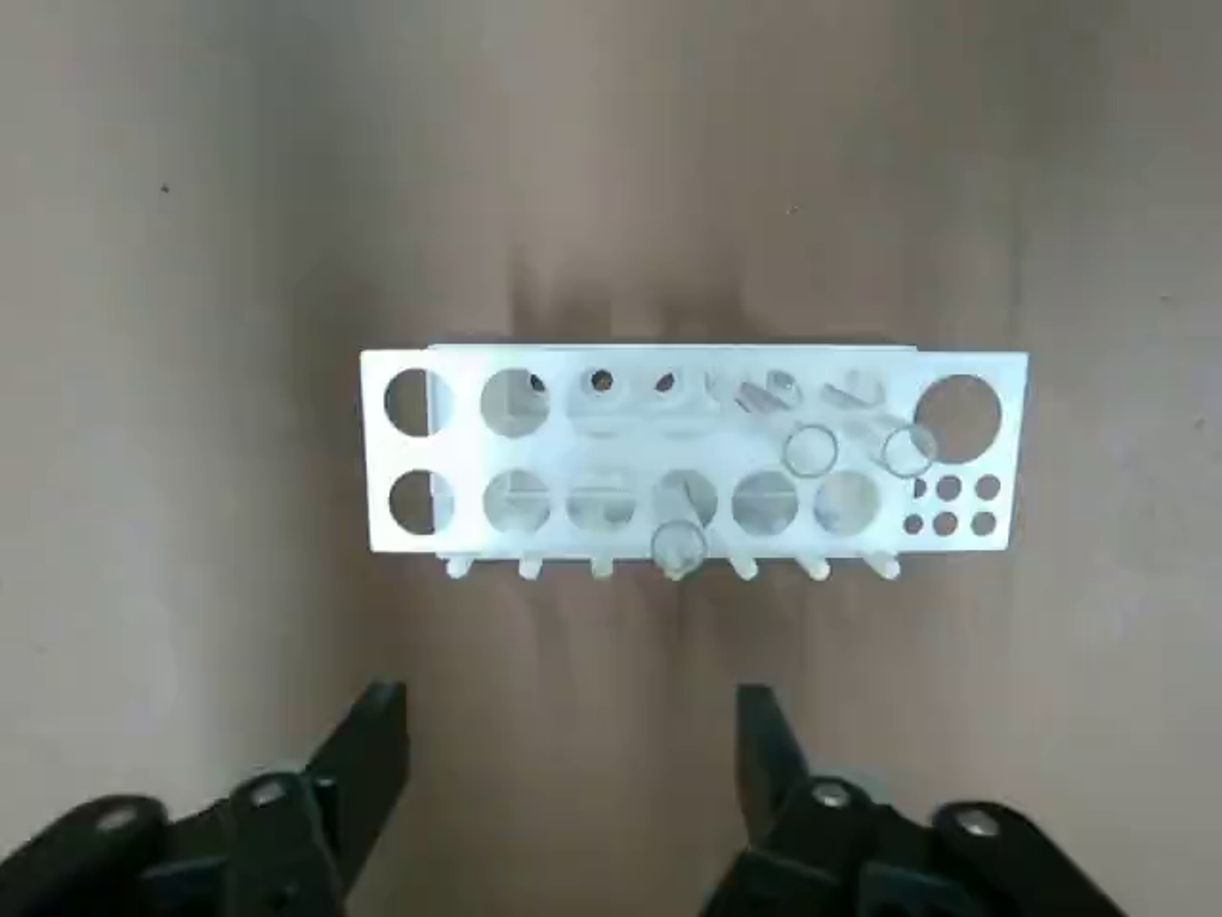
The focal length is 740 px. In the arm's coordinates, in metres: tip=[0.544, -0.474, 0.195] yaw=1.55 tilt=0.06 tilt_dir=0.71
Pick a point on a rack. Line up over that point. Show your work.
Rack: pixel (718, 449)
Where the gripper would land: (584, 566)
Offset right in the image ≈ 0.046 m
Offset up in the image ≈ 0.041 m
Image right, in the arm's axes = (cos(yaw), sin(yaw)) = (cos(1.55), sin(1.55)) = (0.021, 1.000)
Image up, in the arm's axes = (-sin(yaw), cos(yaw)) = (-1.000, 0.021)
Move = offset right × image right + offset up × image up = 0.046 × (0.021, 1.000) + 0.041 × (-1.000, 0.021) = (-0.040, 0.047) m
New position = tip + move = (0.544, -0.474) + (-0.040, 0.047) = (0.504, -0.427) m
Distance to move = √((-0.040)² + 0.047²) = 0.062 m
Lined up already (within 0.02 m)? 0.062 ≥ 0.02, so no
